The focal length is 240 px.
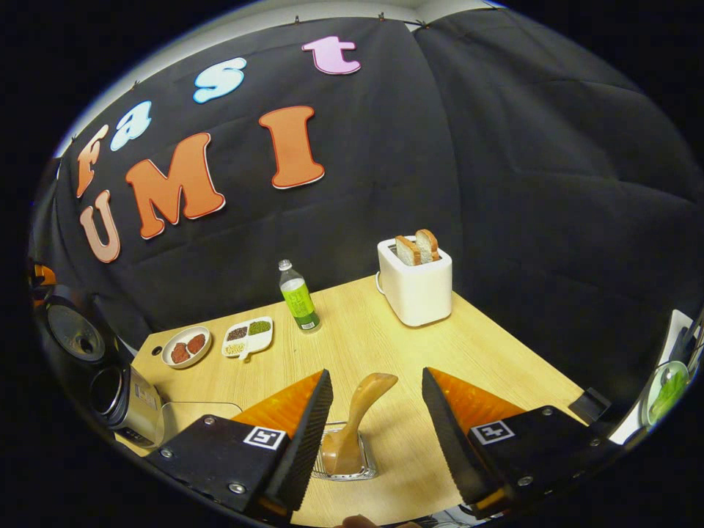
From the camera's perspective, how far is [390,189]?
2.405 feet

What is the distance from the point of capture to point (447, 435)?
0.234 feet

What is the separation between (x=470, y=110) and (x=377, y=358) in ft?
2.868

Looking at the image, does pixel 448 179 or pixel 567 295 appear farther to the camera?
pixel 448 179

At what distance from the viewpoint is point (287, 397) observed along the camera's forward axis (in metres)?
0.106

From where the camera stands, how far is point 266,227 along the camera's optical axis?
70.1 cm

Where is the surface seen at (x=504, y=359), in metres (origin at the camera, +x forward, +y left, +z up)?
(0.329, -0.271, -0.195)

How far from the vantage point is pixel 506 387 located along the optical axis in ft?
0.895

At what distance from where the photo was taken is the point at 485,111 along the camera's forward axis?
0.514 m

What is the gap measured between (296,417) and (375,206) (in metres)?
0.728

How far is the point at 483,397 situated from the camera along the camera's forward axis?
0.288ft

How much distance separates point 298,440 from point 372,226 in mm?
740

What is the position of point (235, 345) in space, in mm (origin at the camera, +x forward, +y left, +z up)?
(551, 319, -243)

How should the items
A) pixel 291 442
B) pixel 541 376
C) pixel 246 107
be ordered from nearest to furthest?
pixel 291 442, pixel 541 376, pixel 246 107

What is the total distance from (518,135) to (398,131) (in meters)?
0.385

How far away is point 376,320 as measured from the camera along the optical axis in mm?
556

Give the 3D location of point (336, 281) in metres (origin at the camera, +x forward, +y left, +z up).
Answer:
(0.817, 0.055, -0.070)

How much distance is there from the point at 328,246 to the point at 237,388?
541 mm

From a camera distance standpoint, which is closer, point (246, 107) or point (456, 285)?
point (246, 107)

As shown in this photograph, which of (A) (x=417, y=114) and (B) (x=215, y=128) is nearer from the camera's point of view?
(B) (x=215, y=128)

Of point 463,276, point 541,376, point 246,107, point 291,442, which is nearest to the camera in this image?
point 291,442

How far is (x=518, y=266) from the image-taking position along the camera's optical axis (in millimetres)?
645

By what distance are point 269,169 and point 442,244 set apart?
0.672m
